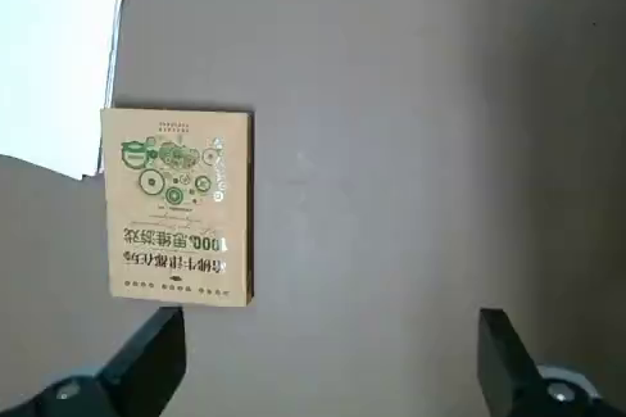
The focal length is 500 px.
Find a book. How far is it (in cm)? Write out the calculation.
Pixel: (177, 166)
Edge pixels: (106, 208), (250, 207)
Apparent span = √((250 − 106)² + (208 − 207)²) = 144 px
Physical span ≈ 17.4 cm
Depth = focal length × physical span / apparent span = 500 × 17.4 / 144 = 60.4 cm
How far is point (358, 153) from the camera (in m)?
0.56
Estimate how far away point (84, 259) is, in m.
0.61
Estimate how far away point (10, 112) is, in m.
0.59
